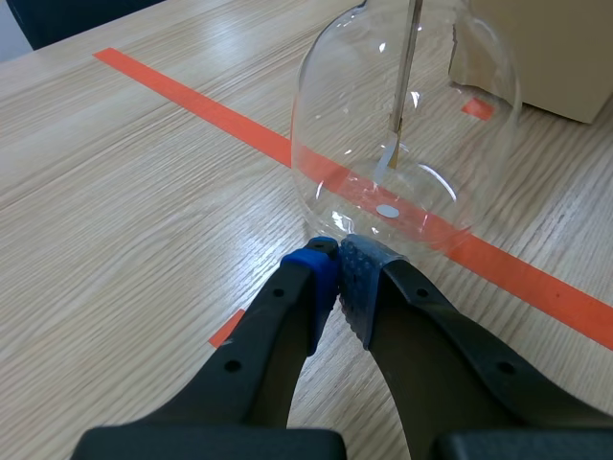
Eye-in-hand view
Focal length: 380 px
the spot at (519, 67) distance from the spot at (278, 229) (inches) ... 7.4
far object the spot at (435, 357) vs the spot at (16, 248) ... spot at (16, 248)
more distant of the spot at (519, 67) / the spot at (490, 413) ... spot at (519, 67)
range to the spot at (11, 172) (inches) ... 9.6
